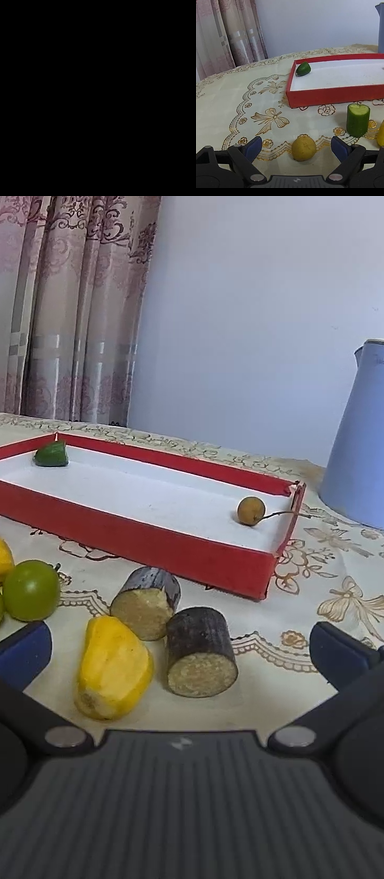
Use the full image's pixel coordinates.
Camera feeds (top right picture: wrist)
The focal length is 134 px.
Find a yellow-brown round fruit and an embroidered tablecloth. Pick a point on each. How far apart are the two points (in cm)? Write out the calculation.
Yellow-brown round fruit: at (303, 149), depth ≈ 14.5 cm
Embroidered tablecloth: at (226, 103), depth ≈ 30.7 cm
Difference in the image plane ≈ 19.4 cm
Depth difference = 30.7 - 14.5 = 16.2 cm
Total distance = sqrt(difference in the image plane^2 + depth difference^2) = sqrt(19.4^2 + 16.2^2) = 25.3 cm
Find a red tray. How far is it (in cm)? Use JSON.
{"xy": [357, 94], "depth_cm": 21.6}
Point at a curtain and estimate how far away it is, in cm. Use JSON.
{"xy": [226, 23], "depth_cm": 66.5}
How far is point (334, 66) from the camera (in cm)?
36.8
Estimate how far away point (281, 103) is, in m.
0.265
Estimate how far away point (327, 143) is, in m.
0.171
